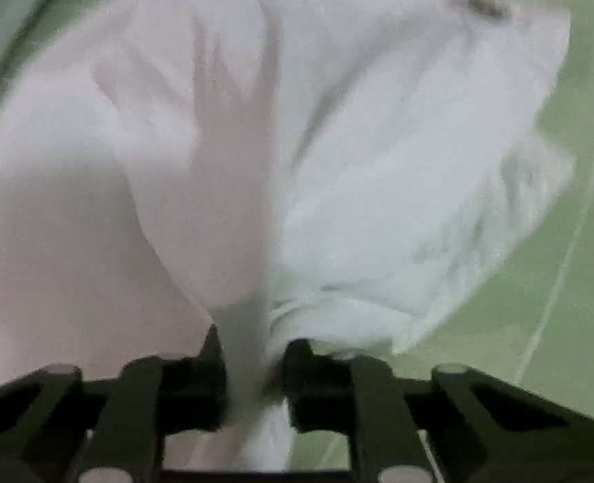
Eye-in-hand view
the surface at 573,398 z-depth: 0.14 m
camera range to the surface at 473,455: 0.07 m
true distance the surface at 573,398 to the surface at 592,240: 0.06 m
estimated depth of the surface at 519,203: 0.16 m
